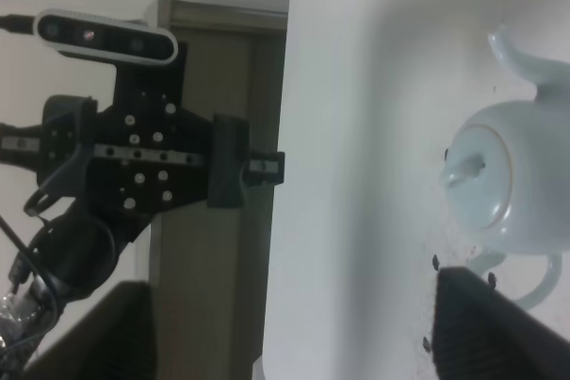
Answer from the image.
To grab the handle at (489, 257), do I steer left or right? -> right
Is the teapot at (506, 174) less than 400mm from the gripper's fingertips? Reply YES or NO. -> YES
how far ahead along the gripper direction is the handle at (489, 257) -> 22.8cm
